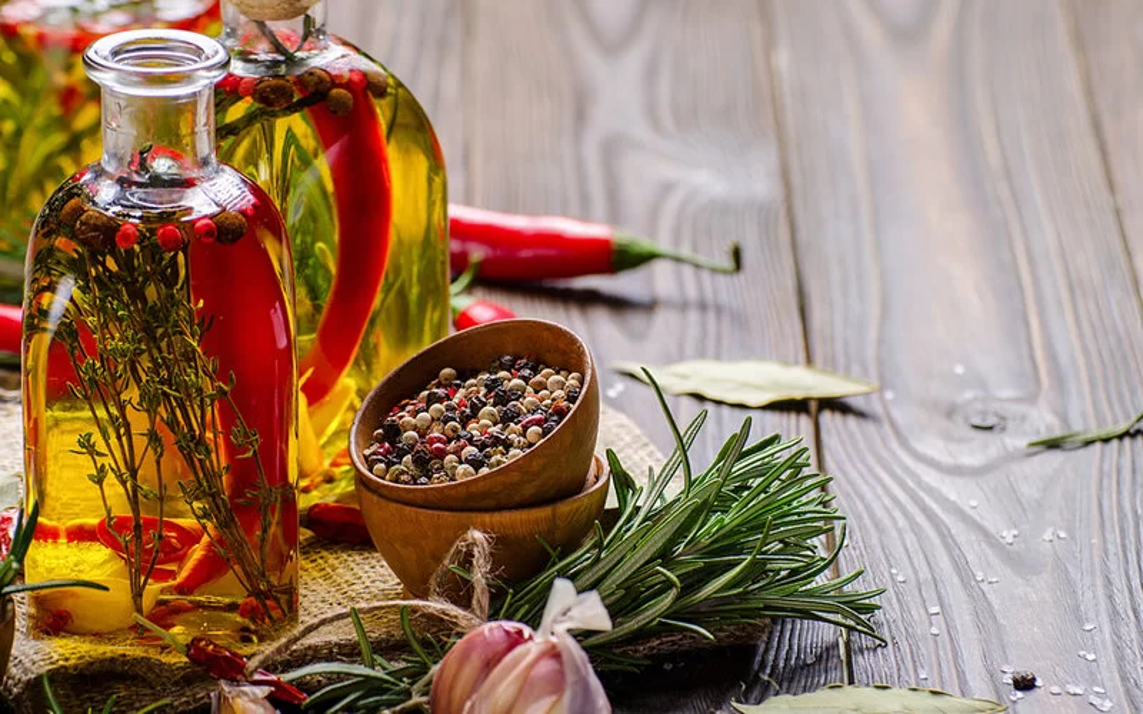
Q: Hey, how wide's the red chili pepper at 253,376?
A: 2.0 cm
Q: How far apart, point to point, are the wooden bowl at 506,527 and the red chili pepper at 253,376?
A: 8.1 cm
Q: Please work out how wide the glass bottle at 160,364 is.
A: 7.4 cm
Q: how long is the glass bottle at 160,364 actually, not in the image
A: 16.3 cm
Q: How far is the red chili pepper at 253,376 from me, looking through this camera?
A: 70.3 cm
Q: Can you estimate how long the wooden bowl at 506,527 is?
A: 6.3 cm
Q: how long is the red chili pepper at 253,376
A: 10.7 cm
